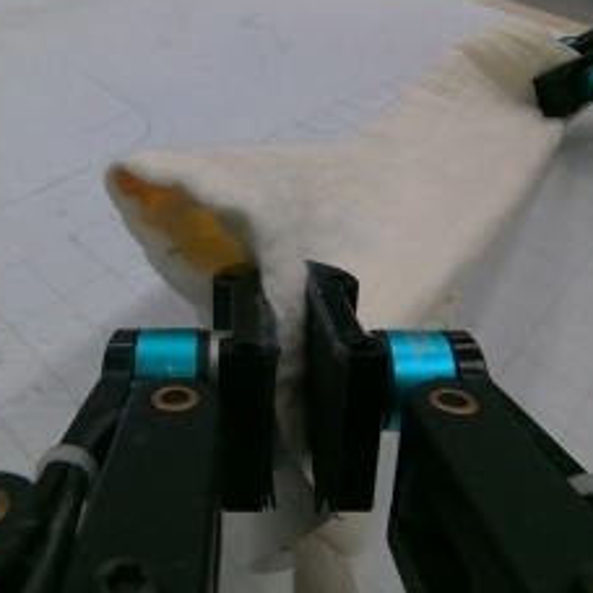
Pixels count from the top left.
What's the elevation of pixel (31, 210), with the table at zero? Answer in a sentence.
Its height is 0.000 metres.
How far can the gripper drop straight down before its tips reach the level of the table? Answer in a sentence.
I'd estimate 0.058 metres.
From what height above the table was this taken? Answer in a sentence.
The camera is at 0.142 metres.
